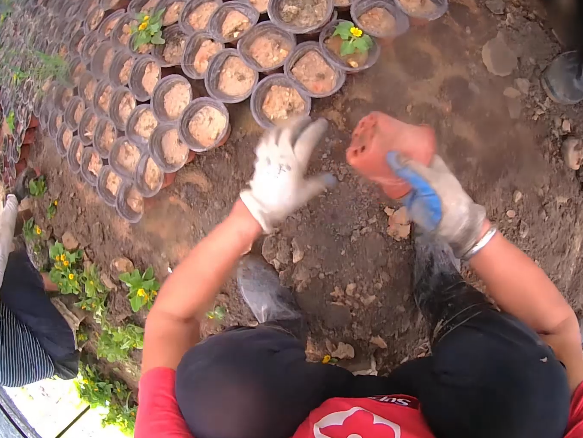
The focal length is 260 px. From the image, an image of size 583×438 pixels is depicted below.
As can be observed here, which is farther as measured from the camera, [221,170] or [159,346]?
[221,170]

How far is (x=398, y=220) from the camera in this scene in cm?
48.1

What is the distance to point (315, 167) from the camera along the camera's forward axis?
493 millimetres

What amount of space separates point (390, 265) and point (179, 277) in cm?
37.9

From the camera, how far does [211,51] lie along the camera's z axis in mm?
422

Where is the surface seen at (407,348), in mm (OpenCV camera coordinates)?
(278, 312, 535)

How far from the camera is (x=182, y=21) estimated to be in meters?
0.386

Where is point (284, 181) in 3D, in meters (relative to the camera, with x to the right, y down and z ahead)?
(-0.009, -0.047, 0.333)

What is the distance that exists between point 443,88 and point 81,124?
860 millimetres

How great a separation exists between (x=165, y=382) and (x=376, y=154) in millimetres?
319

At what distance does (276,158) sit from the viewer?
339 mm

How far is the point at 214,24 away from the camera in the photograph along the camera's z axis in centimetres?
37.5

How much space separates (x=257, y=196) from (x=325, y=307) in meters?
0.311

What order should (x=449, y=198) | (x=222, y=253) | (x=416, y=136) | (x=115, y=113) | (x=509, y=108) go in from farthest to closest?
(x=115, y=113) > (x=509, y=108) > (x=222, y=253) > (x=416, y=136) > (x=449, y=198)

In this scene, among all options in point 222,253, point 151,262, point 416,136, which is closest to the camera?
point 416,136

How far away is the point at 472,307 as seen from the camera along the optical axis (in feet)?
0.881

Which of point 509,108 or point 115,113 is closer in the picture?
point 509,108

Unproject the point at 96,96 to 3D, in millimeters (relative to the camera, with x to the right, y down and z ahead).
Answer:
(-493, -306, 470)

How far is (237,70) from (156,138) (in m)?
0.216

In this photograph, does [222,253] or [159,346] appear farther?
[222,253]

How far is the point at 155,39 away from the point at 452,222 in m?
0.603

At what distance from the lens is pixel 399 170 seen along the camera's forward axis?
0.866ft

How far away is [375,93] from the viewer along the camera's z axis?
1.418 ft
